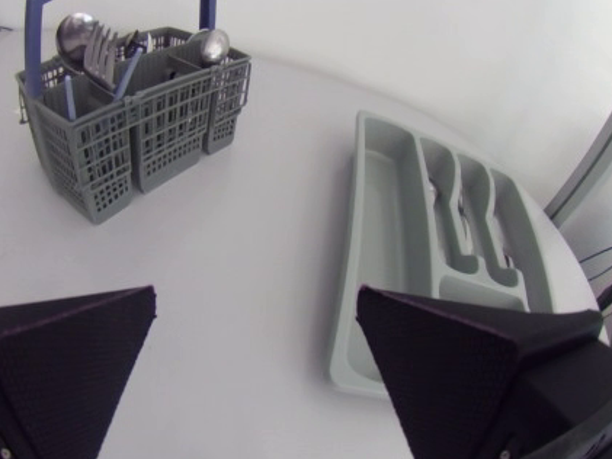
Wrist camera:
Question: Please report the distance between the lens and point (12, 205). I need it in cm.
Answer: 24.4 centimeters

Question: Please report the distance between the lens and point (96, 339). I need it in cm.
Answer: 6.0 centimeters

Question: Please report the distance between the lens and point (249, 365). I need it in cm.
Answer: 23.4 centimeters

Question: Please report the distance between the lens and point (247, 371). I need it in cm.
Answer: 23.1 centimeters

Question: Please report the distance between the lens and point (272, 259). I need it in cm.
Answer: 30.5 centimeters

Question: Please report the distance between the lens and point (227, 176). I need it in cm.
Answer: 36.2 centimeters

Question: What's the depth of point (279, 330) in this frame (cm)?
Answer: 26.1 centimeters

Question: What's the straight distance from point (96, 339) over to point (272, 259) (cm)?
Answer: 24.6 centimeters

